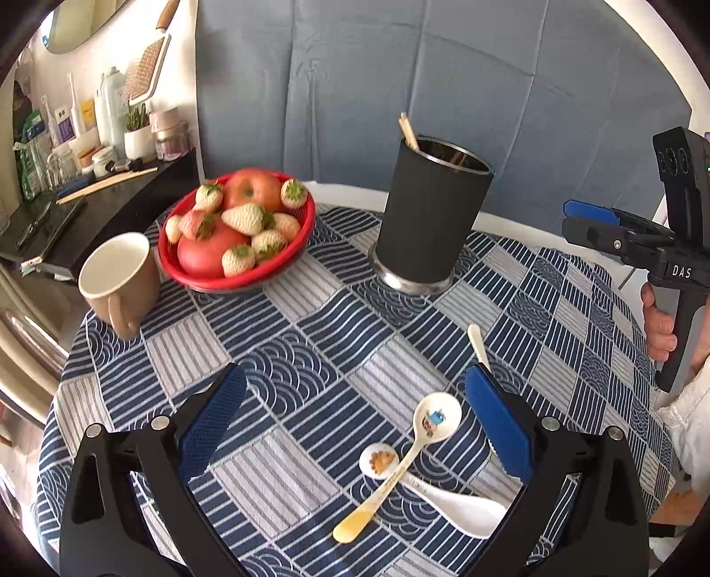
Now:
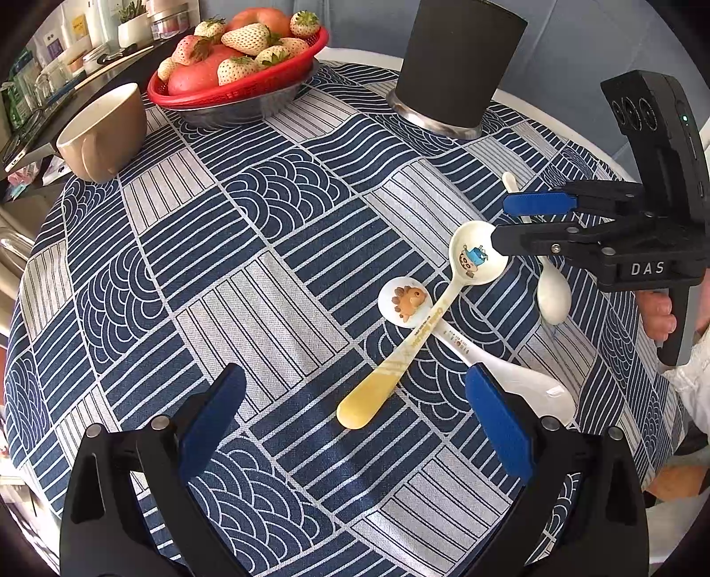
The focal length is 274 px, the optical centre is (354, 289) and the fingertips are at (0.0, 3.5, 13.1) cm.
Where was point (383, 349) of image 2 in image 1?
[363, 494]
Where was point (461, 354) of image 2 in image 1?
[420, 493]
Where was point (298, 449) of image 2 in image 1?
[308, 554]
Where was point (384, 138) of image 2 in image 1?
[365, 316]
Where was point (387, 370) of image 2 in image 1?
[366, 507]
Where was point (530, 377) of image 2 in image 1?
[477, 504]
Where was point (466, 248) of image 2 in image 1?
[428, 413]
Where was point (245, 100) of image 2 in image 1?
[247, 287]
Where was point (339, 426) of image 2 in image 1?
[335, 541]
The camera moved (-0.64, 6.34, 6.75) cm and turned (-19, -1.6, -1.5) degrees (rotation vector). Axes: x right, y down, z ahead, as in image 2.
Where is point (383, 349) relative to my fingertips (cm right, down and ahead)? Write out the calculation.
Match in image 1: (363, 494)
Lens distortion: too large to triangulate
Depth by eye ≈ 14.5 cm
Right of the camera = (x − centre x) × depth ÷ focal length = (383 − 354) × 14.5 ÷ 274 = 1.5 cm
Down from the camera = (y − centre y) × depth ÷ focal length = (349 − 289) × 14.5 ÷ 274 = 3.2 cm
Offset = (right, down, depth) − fingertips = (1.5, 3.2, 14.5) − (0.0, 3.5, 13.1) = (1.5, -0.3, 1.4) cm
Between the fingers? maybe
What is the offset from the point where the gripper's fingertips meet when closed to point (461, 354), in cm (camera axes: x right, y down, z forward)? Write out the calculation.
Match in image 1: (420, 493)
Lens distortion: too large to triangulate
Depth by eye ≈ 14.3 cm
Right of the camera ≈ 6.1 cm
Down from the camera ≈ 3.7 cm
Offset = (right, down, depth) − fingertips = (6.1, 3.7, 14.3) − (0.0, 3.5, 13.1) = (6.1, 0.2, 1.2) cm
Between the fingers? no
